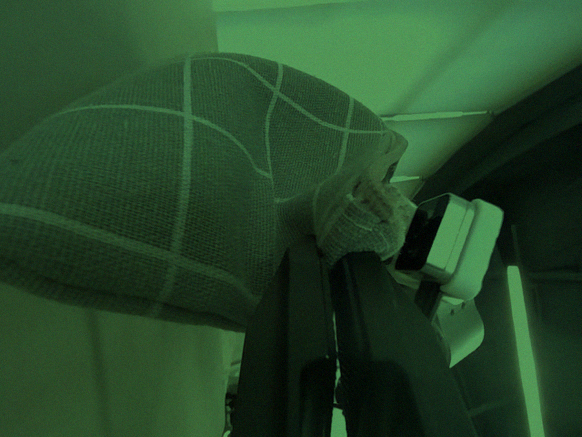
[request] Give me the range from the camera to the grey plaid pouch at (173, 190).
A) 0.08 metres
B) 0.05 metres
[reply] A
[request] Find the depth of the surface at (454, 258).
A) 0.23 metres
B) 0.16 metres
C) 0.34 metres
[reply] B
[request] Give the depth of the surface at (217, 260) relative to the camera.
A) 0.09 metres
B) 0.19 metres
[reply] A
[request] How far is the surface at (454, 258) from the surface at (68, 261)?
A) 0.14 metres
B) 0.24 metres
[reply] A
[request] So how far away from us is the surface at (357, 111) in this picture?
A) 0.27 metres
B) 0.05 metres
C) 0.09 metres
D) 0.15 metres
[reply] D
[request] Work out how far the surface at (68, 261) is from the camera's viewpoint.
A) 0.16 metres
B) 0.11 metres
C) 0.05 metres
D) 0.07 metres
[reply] D
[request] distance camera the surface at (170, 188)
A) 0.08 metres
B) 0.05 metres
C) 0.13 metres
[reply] A
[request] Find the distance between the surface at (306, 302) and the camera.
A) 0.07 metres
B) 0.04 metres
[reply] A
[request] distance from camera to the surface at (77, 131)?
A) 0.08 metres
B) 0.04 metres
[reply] A
